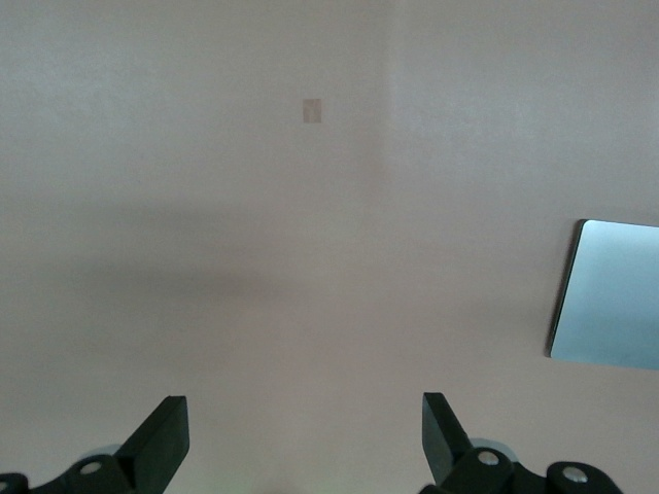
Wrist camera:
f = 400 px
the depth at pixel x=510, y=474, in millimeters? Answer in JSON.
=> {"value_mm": 98}
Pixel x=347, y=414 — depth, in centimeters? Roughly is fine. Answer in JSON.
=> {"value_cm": 61}
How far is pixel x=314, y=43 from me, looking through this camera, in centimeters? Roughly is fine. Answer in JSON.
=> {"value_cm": 50}
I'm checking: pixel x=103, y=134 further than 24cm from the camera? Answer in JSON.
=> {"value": true}
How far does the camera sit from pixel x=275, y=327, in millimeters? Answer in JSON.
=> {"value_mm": 582}
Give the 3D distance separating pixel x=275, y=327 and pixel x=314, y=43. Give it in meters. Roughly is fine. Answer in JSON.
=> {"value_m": 0.39}
